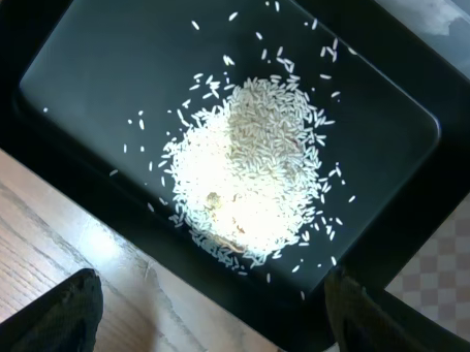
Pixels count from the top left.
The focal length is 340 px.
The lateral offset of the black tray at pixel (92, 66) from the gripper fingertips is 3.1 inches to the left.
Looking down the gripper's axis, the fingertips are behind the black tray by 6.1 inches.
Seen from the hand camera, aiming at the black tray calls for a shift up.
